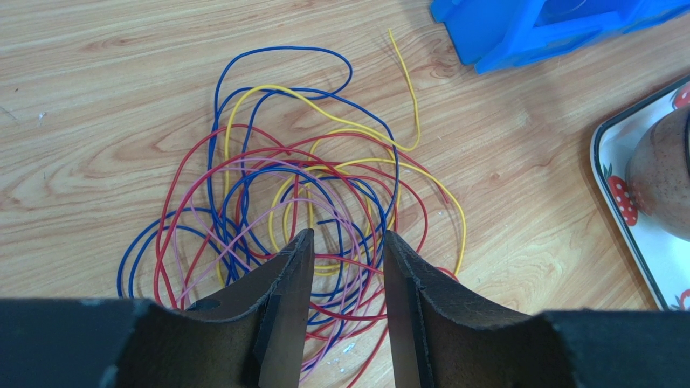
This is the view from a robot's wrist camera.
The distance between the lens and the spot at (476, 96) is 29.6 cm.
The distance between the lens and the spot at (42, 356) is 3.0 cm.
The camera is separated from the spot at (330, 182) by 23.8 cm.
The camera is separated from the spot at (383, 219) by 23.8 cm.
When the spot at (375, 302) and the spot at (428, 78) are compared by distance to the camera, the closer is the spot at (375, 302).
